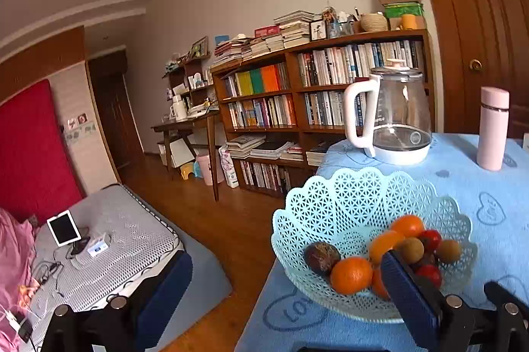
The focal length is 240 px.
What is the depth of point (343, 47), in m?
1.096
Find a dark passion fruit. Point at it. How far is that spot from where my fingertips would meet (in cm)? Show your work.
Where the fingertips would meet: at (284, 248), depth: about 13.1 cm
Dark passion fruit: at (322, 258), depth: about 21.7 cm
Ahead = object depth - fingertip depth = 21.7 - 13.1 = 8.6 cm
Right of the fingertips: about 3.7 cm
Down from the fingertips: about 3.4 cm
Total distance = sqrt(ahead^2 + right^2 + down^2) = sqrt(8.6^2 + 3.7^2 + 3.4^2) = 10.0 cm
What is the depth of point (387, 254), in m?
0.103
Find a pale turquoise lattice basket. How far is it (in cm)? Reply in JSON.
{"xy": [348, 204], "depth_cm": 30.1}
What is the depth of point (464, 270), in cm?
15.5
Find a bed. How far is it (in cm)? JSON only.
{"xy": [130, 236], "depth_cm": 98.7}
